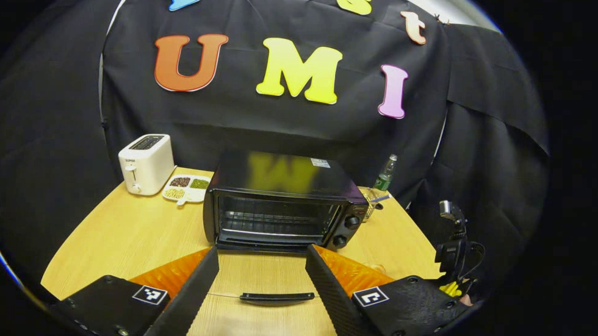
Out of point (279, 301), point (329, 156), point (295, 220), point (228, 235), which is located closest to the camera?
point (279, 301)

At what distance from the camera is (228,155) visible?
46.7 cm

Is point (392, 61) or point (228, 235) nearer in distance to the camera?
point (228, 235)

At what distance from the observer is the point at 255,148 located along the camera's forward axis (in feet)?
2.629

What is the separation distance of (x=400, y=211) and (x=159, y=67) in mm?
1171

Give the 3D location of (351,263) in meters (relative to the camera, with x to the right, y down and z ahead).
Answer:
(0.038, 0.073, 0.115)

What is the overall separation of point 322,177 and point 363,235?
0.265 metres

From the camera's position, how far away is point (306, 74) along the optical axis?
2.322 ft

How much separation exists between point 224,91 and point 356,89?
55.2 centimetres

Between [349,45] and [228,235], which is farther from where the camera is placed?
[349,45]

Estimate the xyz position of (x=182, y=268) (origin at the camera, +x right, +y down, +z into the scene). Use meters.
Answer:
(-0.070, 0.073, 0.091)

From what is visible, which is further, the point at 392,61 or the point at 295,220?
the point at 392,61

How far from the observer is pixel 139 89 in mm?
534

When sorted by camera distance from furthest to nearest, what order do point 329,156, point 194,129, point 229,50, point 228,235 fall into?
point 329,156, point 194,129, point 229,50, point 228,235

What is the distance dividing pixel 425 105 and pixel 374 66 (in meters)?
0.387

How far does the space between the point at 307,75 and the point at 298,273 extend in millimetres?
770

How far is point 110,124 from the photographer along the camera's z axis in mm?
534

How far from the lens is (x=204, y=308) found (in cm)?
23.9

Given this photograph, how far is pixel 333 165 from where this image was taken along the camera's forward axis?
531mm

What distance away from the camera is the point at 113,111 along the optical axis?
51.9cm

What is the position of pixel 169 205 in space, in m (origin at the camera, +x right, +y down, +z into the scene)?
(-0.377, 0.127, 0.473)

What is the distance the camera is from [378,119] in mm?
843

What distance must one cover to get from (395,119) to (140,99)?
1159 mm
